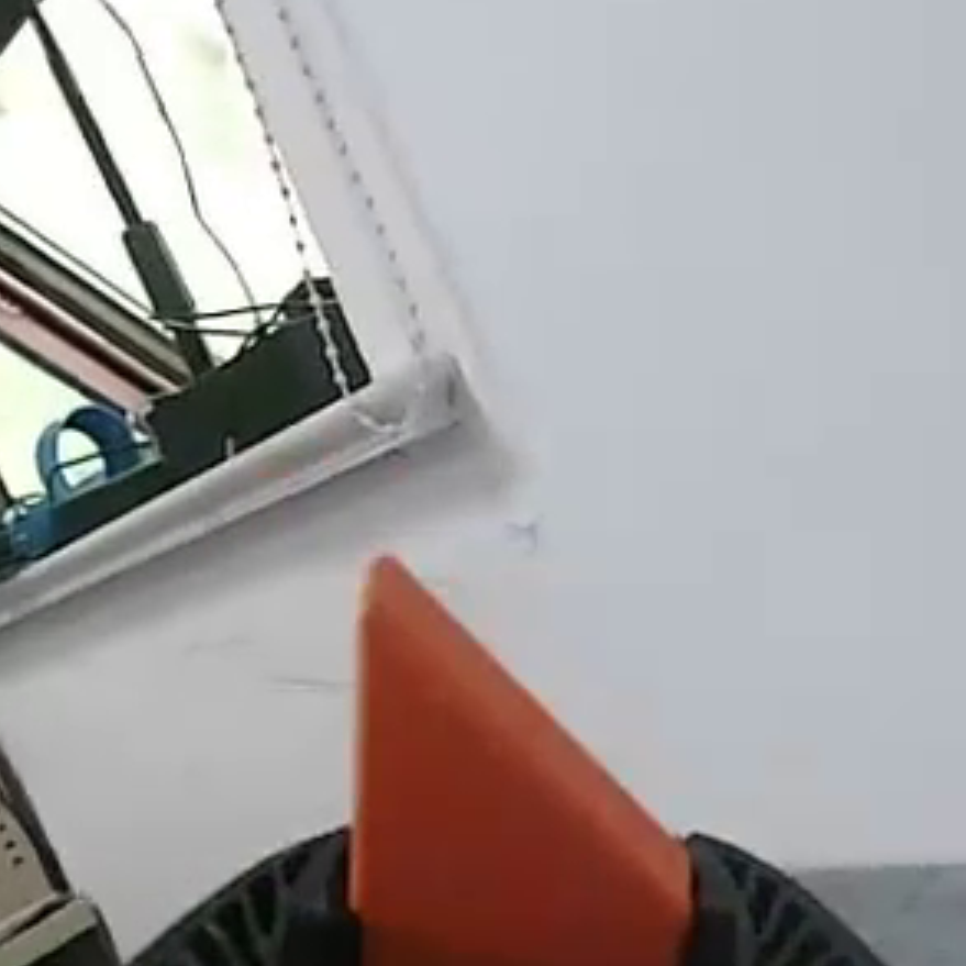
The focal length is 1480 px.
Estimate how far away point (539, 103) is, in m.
0.600
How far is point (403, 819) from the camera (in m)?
0.117
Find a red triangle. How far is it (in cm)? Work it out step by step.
Pixel: (522, 895)
Opposite edges: (361, 922), (684, 936)
Size in the image = sqrt((684 - 361)**2 + (936 - 922)**2) = 323 px
Real size ~ 2.6 cm
Depth = focal length * real size / size in the image = 1480 * 2.6 / 323 = 11.9 cm
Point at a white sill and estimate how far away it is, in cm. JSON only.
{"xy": [410, 403], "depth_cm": 68.7}
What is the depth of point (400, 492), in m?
0.758
